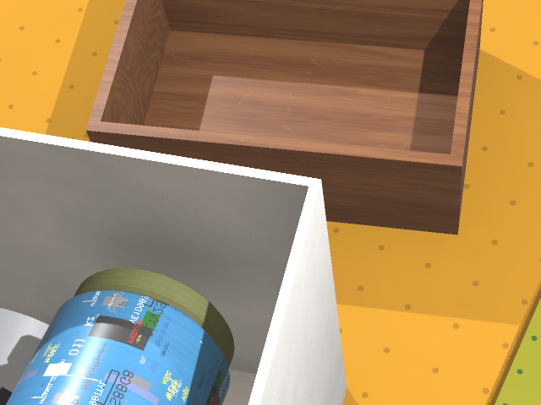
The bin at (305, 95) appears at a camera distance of 0.788 m.
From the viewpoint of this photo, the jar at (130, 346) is 0.519 m away.
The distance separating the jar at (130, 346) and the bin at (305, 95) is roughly 0.310 m.
